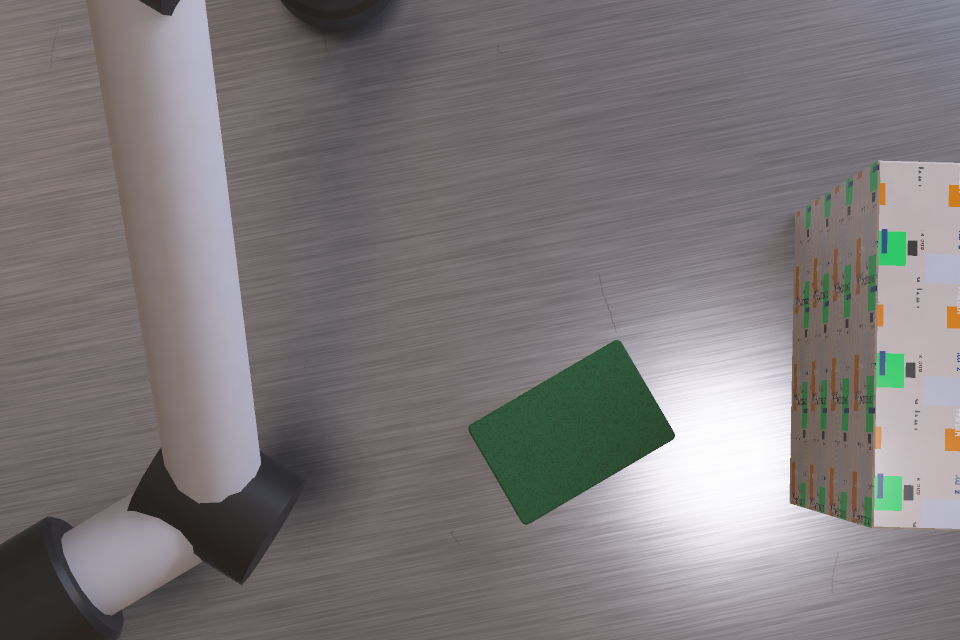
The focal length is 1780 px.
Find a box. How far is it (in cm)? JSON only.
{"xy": [879, 349], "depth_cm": 78.6}
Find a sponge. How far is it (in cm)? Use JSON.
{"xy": [571, 432], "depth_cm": 95.9}
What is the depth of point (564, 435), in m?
0.959
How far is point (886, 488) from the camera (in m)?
0.783
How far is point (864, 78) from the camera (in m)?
1.007
